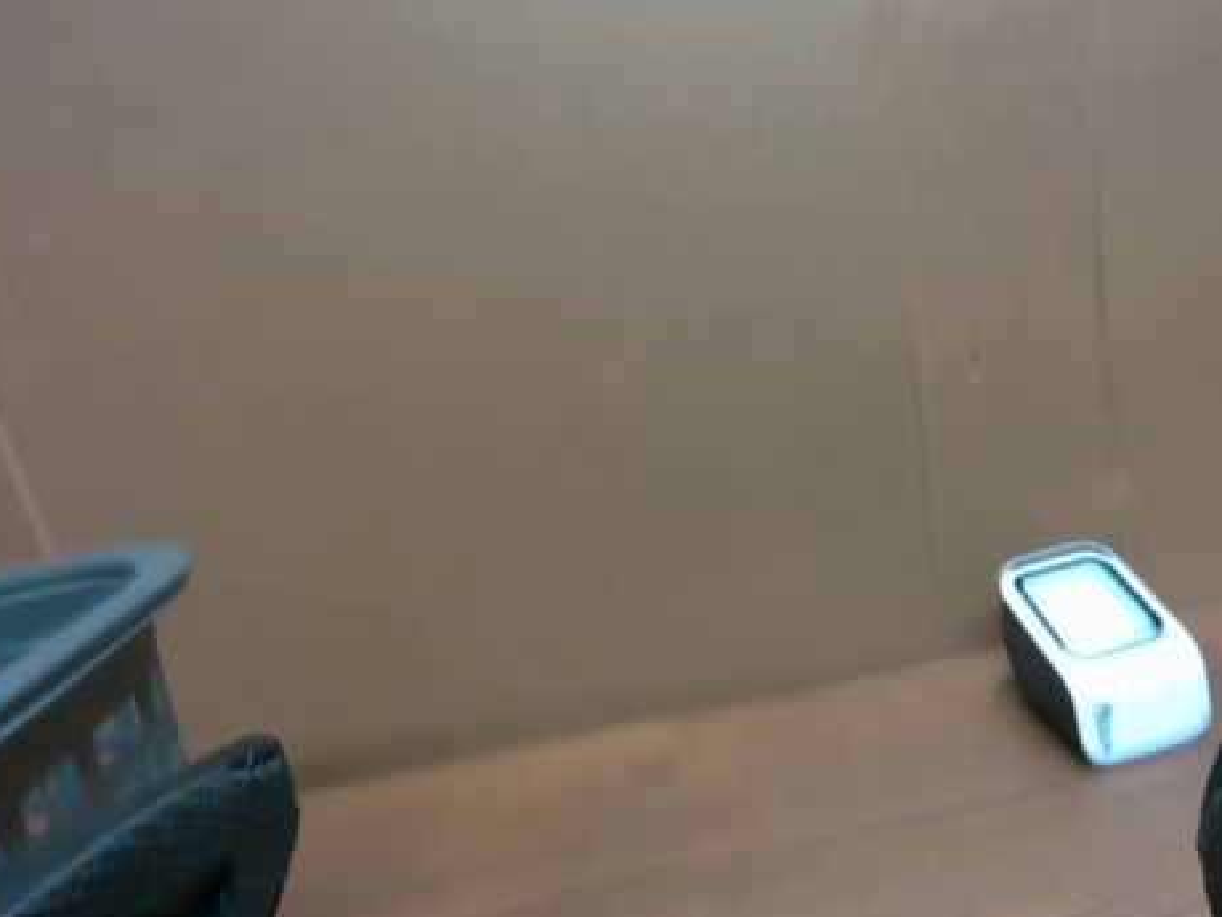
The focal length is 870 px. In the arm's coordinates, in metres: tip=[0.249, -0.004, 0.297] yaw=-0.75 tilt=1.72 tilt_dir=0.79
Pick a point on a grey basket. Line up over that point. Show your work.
Grey basket: pixel (30, 732)
Going straight down, the gripper lands: below the image
Gap right in the image ≈ -0.215 m
Gap up in the image ≈ 0.134 m
Image right, in the arm's axes = (cos(yaw), sin(yaw)) = (cos(-0.75), sin(-0.75)) = (0.732, -0.682)
Image up, in the arm's axes = (-sin(yaw), cos(yaw)) = (0.682, 0.732)
Move = gap right * image right + gap up * image up = -0.215 * (0.732, -0.682) + 0.134 * (0.682, 0.732) = (-0.066, 0.245) m
Goal = tip + move = (0.249, -0.004) + (-0.066, 0.245) = (0.183, 0.241) m
Length of the move = sqrt((-0.066)^2 + 0.245^2) = 0.254 m
Already lined up (within 0.02 m)? 0.254 >= 0.02, so no
